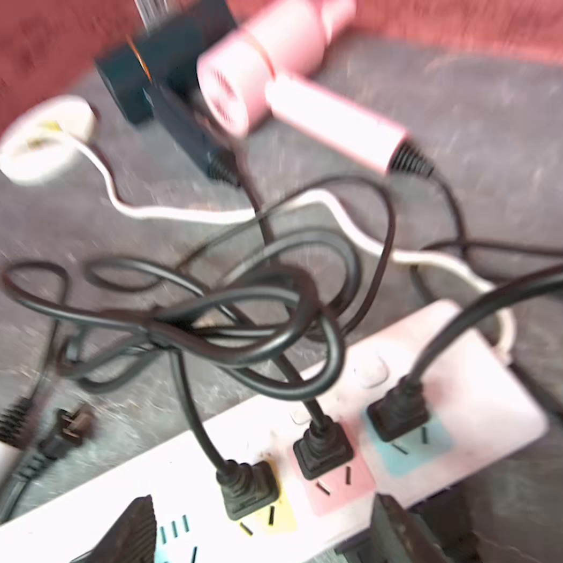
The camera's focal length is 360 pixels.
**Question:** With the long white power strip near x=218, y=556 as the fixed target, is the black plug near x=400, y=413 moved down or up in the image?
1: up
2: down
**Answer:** 2

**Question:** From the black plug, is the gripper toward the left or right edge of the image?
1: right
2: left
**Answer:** 2

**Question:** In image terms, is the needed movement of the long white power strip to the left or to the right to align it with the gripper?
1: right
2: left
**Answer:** 1

